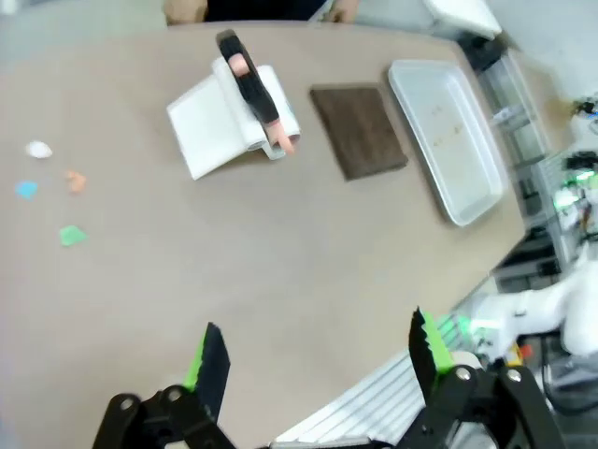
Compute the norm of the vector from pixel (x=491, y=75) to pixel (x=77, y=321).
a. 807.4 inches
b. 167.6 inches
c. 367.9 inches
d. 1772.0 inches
b. 167.6 inches
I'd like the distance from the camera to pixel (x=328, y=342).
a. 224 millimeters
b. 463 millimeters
b. 463 millimeters
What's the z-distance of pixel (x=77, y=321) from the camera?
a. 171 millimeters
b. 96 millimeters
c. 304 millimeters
c. 304 millimeters
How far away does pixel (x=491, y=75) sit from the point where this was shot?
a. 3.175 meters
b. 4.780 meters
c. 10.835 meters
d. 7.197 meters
a. 3.175 meters
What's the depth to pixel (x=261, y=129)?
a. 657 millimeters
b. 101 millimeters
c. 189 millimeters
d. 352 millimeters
d. 352 millimeters
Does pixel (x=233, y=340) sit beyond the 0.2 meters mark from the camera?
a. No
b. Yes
b. Yes
